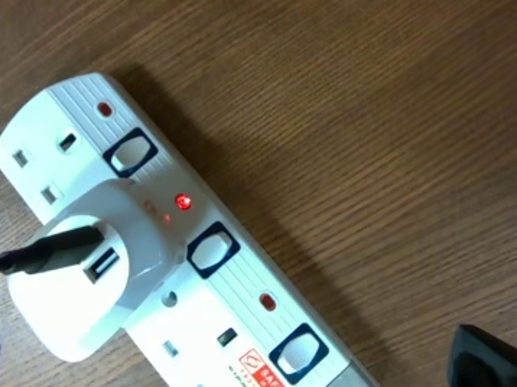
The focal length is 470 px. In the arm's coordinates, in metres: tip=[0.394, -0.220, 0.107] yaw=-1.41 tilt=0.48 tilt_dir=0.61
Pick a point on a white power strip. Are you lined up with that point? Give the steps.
White power strip: at (259, 368)
Where the gripper would land: (281, 253)
Error right in the picture ~ -0.006 m
Error up in the picture ~ -0.044 m
Picture right, in the arm's axes = (cos(yaw), sin(yaw)) = (cos(-1.41), sin(-1.41)) = (0.160, -0.987)
Picture up, in the arm's axes = (-sin(yaw), cos(yaw)) = (0.987, 0.160)
Move = error right * picture right + error up * picture up = -0.006 * (0.160, -0.987) + (-0.044) * (0.987, 0.160) = (-0.044, -0.001) m
New position = tip + move = (0.394, -0.220) + (-0.044, -0.001) = (0.350, -0.221) m
Length of the move = sqrt((-0.044)**2 + (-0.001)**2) = 0.044 m
Lined up (within 0.02 m)? 0.044 >= 0.02, so no
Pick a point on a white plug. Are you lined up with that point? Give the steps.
White plug: at (81, 298)
Where the gripper would land: (281, 253)
Error right in the picture ~ -0.066 m
Error up in the picture ~ -0.011 m
Picture right, in the arm's axes = (cos(yaw), sin(yaw)) = (cos(-1.41), sin(-1.41)) = (0.160, -0.987)
Picture up, in the arm's axes = (-sin(yaw), cos(yaw)) = (0.987, 0.160)
Move = error right * picture right + error up * picture up = -0.066 * (0.160, -0.987) + (-0.011) * (0.987, 0.160) = (-0.021, 0.063) m
New position = tip + move = (0.394, -0.220) + (-0.021, 0.063) = (0.373, -0.157) m
Length of the move = sqrt((-0.021)**2 + 0.063**2) = 0.066 m
Lined up (within 0.02 m)? 0.066 >= 0.02, so no
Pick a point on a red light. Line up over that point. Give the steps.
Red light: at (185, 202)
Where the gripper would land: (281, 253)
Error right in the picture ~ -0.039 m
Error up in the picture ~ 0.023 m
Picture right, in the arm's axes = (cos(yaw), sin(yaw)) = (cos(-1.41), sin(-1.41)) = (0.160, -0.987)
Picture up, in the arm's axes = (-sin(yaw), cos(yaw)) = (0.987, 0.160)
Move = error right * picture right + error up * picture up = -0.039 * (0.160, -0.987) + 0.023 * (0.987, 0.160) = (0.016, 0.042) m
New position = tip + move = (0.394, -0.220) + (0.016, 0.042) = (0.410, -0.178) m
Length of the move = sqrt(0.016**2 + 0.042**2) = 0.045 m
Lined up before moving (within 0.02 m)? 0.045 >= 0.02, so no
